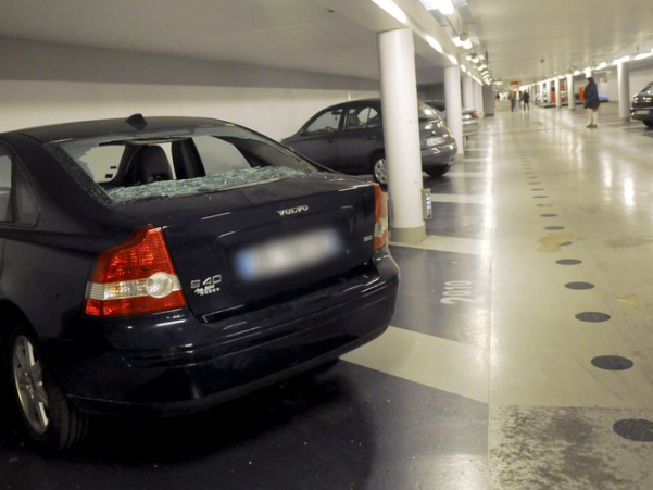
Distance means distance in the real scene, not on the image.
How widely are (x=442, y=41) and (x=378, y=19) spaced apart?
6937 mm

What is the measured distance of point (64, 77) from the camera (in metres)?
9.11

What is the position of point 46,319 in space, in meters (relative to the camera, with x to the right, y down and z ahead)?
(-1.23, 0.33, 2.98)

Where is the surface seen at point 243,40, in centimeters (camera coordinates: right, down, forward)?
(-130, -321, 1076)

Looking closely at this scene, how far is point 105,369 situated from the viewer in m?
2.80

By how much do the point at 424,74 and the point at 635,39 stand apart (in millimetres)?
7519

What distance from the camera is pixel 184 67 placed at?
1200 cm

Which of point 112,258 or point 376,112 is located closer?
point 112,258

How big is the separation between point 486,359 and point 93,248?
8.00 ft

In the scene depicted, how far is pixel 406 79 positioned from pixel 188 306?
5.51m

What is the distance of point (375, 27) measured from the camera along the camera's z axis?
7.62 metres

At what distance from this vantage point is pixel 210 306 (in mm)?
2874

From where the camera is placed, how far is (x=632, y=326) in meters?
4.55

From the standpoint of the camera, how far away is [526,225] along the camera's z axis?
8.23m

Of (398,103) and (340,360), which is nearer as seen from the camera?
(340,360)

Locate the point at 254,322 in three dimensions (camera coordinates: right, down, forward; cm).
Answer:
(-31, 33, 295)

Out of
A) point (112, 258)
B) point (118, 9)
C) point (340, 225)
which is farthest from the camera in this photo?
point (118, 9)

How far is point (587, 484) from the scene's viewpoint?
2781mm

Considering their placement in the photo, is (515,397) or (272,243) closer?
(272,243)

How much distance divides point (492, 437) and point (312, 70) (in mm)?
16129

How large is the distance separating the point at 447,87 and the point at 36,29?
11.5m

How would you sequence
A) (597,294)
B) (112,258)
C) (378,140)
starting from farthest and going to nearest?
(378,140) > (597,294) > (112,258)

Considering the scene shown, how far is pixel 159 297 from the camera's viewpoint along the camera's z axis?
277 centimetres
